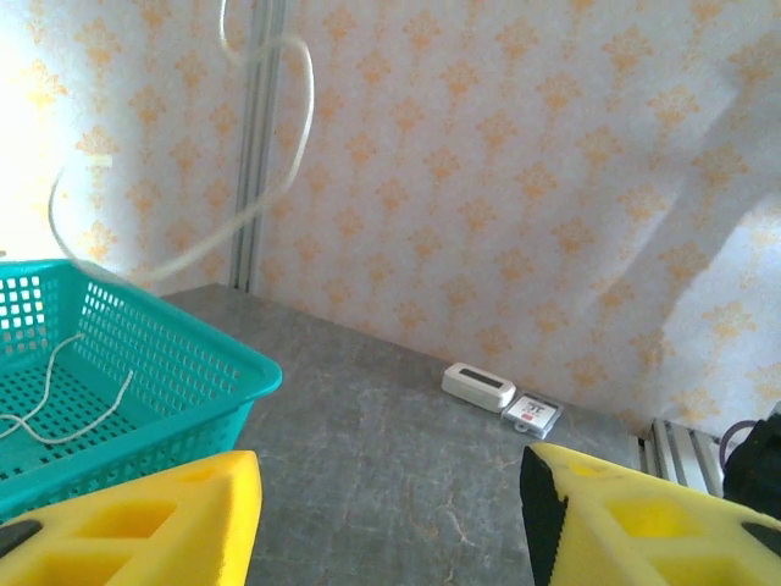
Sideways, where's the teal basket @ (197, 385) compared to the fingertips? left by 172 mm
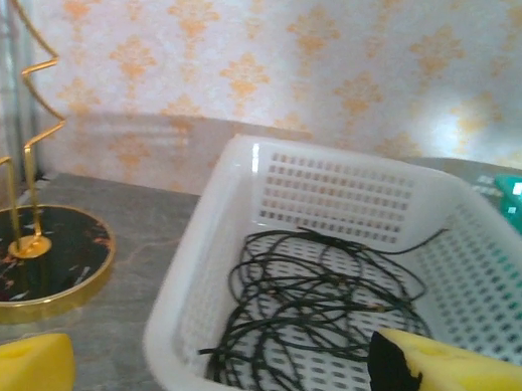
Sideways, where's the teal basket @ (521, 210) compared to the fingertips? right by 295 mm
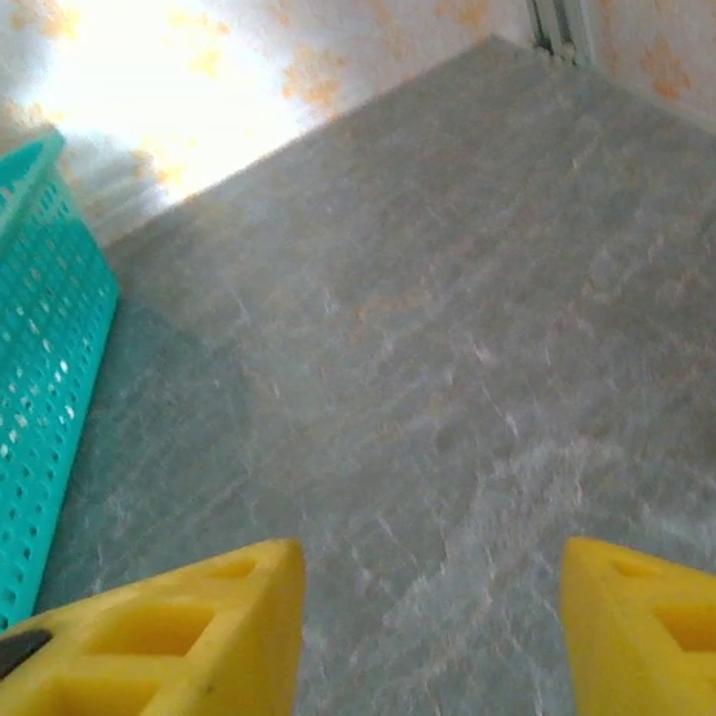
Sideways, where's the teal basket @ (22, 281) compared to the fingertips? left by 210 mm
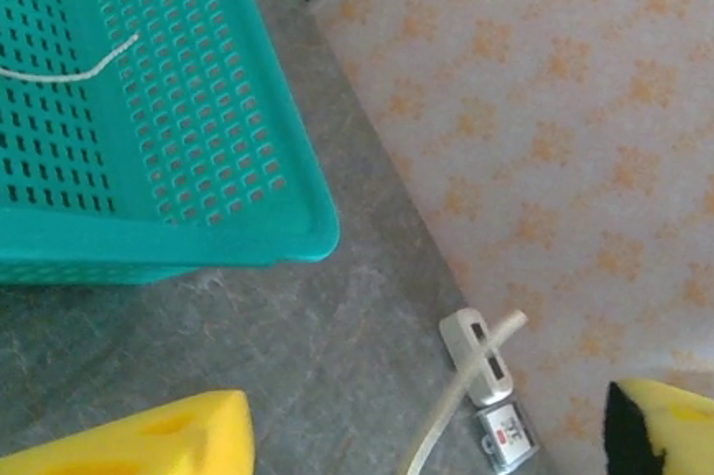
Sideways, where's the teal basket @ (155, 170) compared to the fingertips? left by 162 mm
